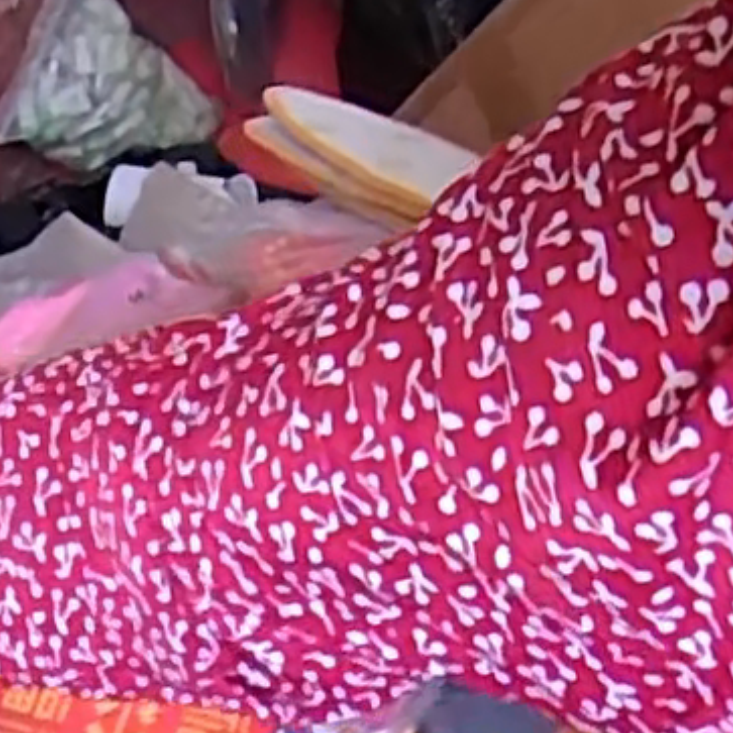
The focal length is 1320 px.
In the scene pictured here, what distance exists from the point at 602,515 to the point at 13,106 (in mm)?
1169

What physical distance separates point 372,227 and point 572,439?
35.3 cm

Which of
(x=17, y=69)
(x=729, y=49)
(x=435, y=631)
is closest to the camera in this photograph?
(x=729, y=49)

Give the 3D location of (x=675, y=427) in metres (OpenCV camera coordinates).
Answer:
(0.049, 0.009, 0.216)

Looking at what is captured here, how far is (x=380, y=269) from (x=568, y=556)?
8.0cm

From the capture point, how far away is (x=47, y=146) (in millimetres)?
1342

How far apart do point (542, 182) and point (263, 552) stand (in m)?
0.121

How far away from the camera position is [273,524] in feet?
1.024

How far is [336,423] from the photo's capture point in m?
0.287

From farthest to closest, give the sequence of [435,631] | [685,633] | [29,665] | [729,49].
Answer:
[29,665], [435,631], [685,633], [729,49]

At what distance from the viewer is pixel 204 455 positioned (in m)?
0.325

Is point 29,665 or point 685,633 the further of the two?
point 29,665

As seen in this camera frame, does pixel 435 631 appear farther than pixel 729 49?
Yes

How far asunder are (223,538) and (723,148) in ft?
0.552

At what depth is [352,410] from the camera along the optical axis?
0.933 ft

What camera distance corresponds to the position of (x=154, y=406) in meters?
0.344

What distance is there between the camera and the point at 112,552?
36.2 cm

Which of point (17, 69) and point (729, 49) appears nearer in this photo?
point (729, 49)

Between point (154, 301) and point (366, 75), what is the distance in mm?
760

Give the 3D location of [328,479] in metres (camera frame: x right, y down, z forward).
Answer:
(-0.009, 0.025, 0.295)

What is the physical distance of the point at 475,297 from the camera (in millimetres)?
260

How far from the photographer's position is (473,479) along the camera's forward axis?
26.1 centimetres

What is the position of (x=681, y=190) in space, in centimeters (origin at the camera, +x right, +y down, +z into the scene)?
(4.9, -2.8, 21.0)
